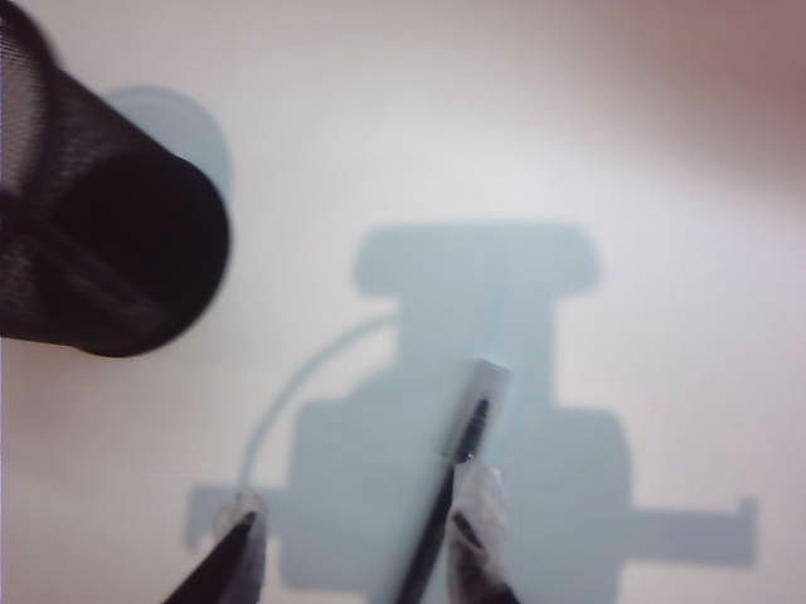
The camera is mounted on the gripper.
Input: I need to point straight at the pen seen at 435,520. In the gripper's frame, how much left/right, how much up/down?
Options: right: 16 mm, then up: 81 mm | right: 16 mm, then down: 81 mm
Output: right: 16 mm, then down: 81 mm
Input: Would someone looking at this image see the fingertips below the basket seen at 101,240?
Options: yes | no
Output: yes
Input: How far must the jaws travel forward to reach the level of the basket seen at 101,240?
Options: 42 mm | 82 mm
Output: 82 mm
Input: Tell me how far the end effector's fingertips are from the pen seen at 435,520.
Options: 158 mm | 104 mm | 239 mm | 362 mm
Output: 104 mm
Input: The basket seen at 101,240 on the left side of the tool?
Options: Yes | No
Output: Yes
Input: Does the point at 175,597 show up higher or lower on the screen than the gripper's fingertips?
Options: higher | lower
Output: lower
